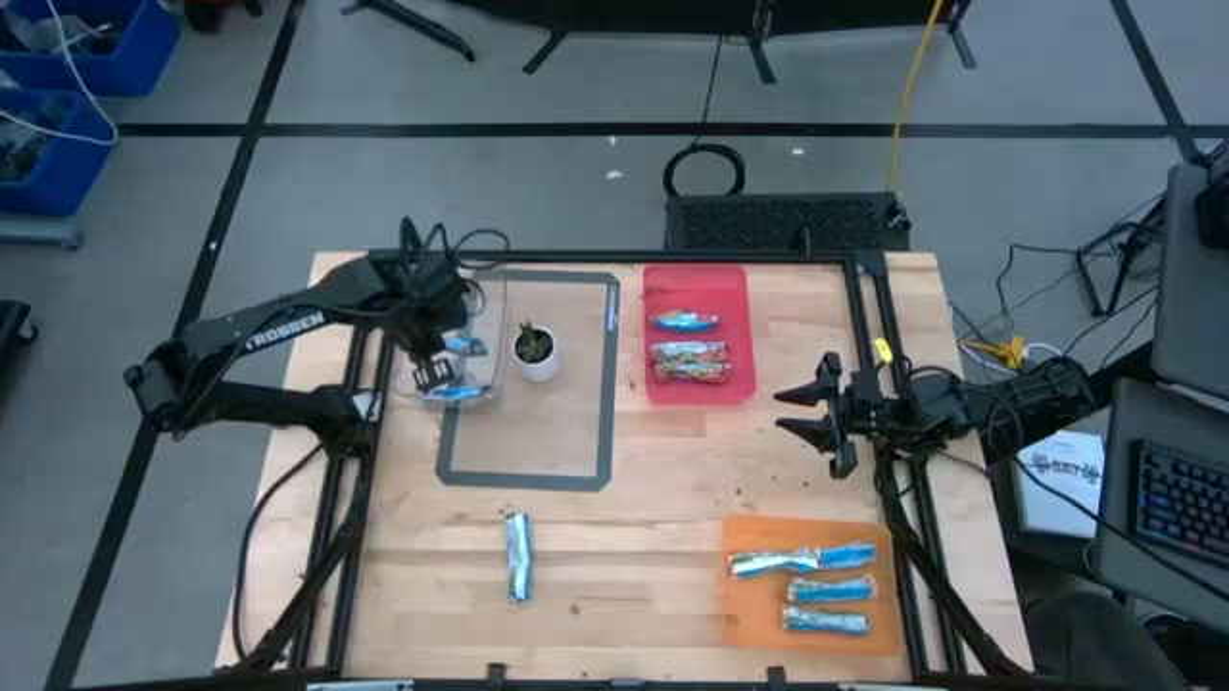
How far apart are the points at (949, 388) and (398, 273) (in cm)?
72.7
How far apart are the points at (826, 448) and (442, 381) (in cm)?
55.3
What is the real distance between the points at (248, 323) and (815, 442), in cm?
73.1
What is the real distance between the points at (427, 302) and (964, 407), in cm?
75.4
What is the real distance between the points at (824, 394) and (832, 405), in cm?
2.4
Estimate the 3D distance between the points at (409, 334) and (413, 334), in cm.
0.8
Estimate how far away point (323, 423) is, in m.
0.894
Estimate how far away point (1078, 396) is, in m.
0.889
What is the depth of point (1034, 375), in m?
0.877
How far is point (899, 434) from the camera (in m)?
0.848
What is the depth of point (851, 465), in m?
0.790
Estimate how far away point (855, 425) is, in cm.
83.9
